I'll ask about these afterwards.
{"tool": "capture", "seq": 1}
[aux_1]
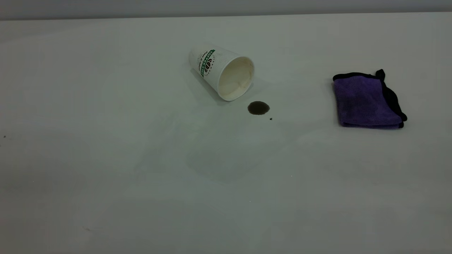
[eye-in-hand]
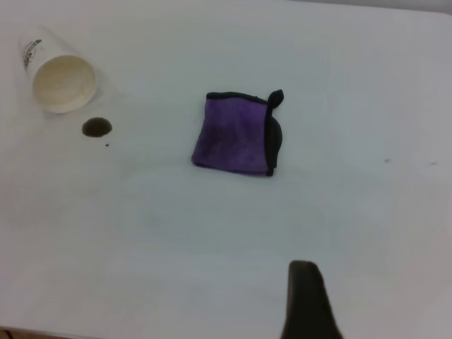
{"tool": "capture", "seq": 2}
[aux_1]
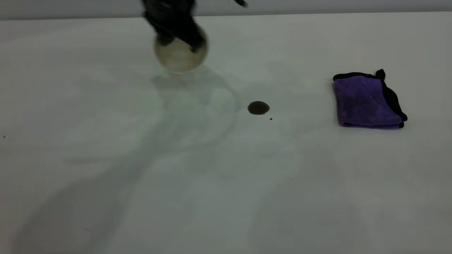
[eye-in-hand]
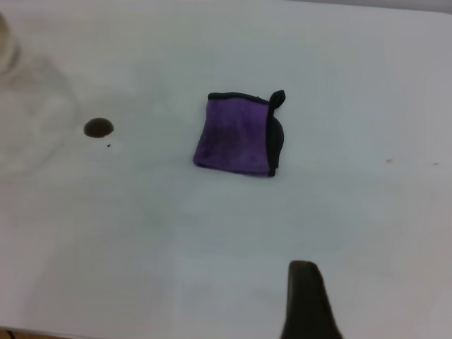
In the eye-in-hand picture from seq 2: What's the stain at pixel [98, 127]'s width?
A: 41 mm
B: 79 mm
A

